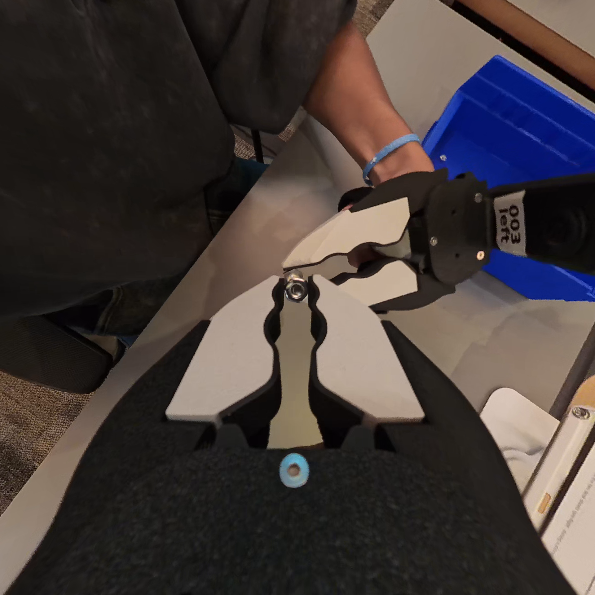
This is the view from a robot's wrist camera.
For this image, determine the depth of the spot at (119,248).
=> Maybe 289 millimeters.
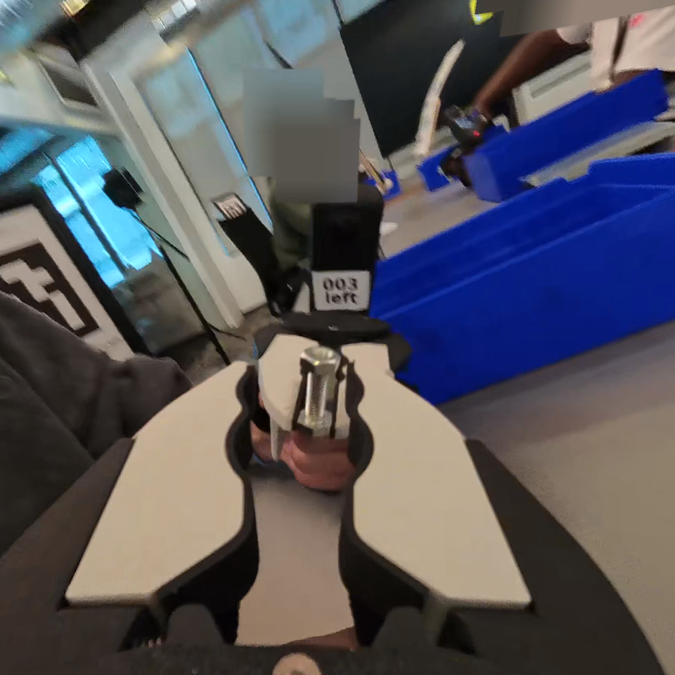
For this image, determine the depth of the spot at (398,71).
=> Maybe 3629 millimeters.
